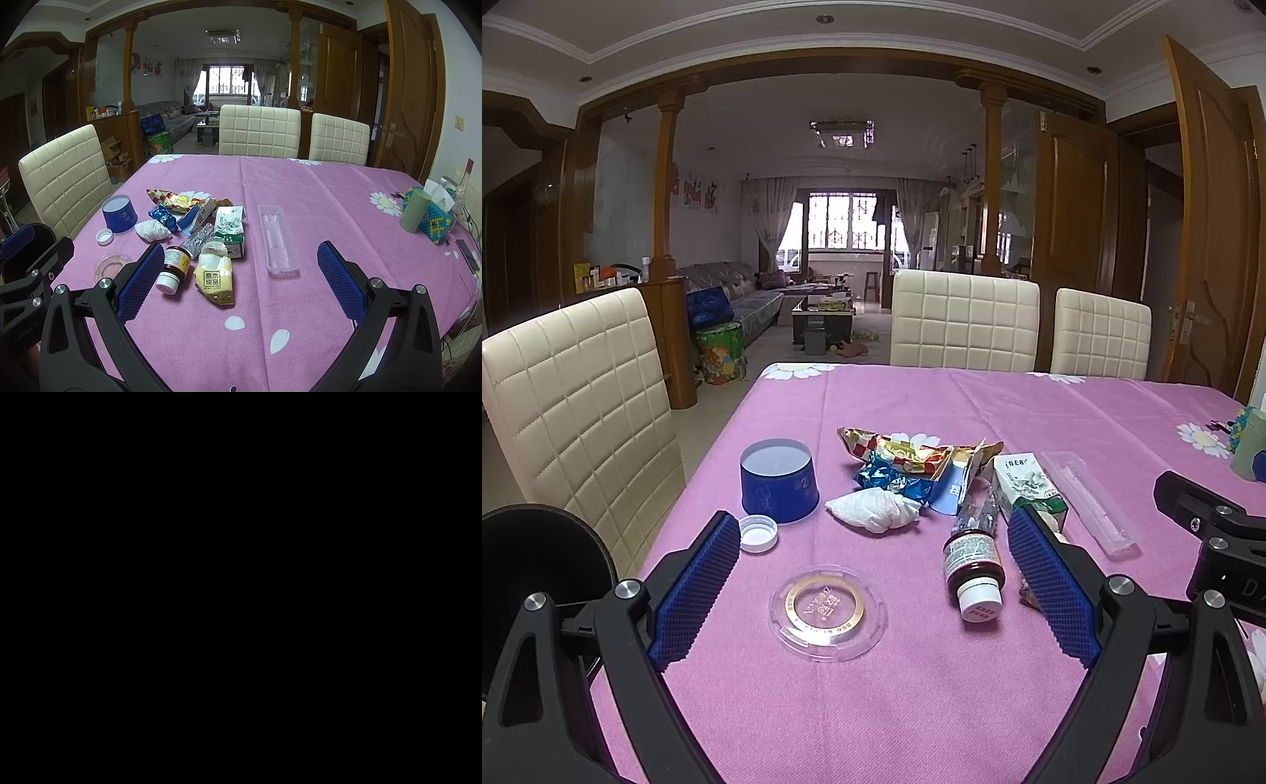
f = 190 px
- I'm wondering how far the spot at [289, 168] is from the tipped brown medicine bottle located at [174, 265].
[a] 0.38 m [b] 0.76 m [c] 0.54 m [d] 1.07 m
- [c]
- Say the depth of the pink daisy tablecloth located at [315, 196].
[a] 0.85 m [b] 0.49 m [c] 0.16 m [d] 0.28 m
- [b]
- closer to camera: the spot at [226, 278] or the spot at [289, 168]?
[a] the spot at [289, 168] [b] the spot at [226, 278]
- [b]
- Not the pixel distance, the real one: how far is the yellow tissue pack located at [215, 279] from the pink daisy tablecloth located at [315, 196]?
[a] 0.12 m [b] 0.37 m [c] 0.67 m [d] 0.21 m
- [b]
- Let me know the depth of the spot at [233, 126].
[a] 0.85 m [b] 2.81 m [c] 1.54 m
- [a]
- What's the camera's distance to the yellow tissue pack located at [215, 279]?
[a] 0.40 m [b] 0.23 m [c] 0.13 m [d] 0.08 m
- [b]
